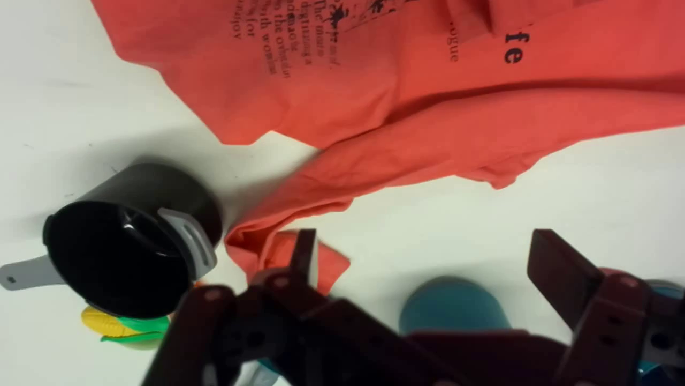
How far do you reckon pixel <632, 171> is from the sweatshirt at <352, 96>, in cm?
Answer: Estimated: 25.8 centimeters.
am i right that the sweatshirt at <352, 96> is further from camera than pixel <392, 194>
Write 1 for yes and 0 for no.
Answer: 0
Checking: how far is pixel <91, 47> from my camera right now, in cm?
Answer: 30.8 centimeters.
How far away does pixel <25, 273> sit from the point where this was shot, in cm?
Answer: It's about 37.3 centimeters away.
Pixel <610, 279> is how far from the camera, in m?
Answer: 0.117 meters.
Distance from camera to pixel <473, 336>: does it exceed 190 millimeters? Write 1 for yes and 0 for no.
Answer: 0
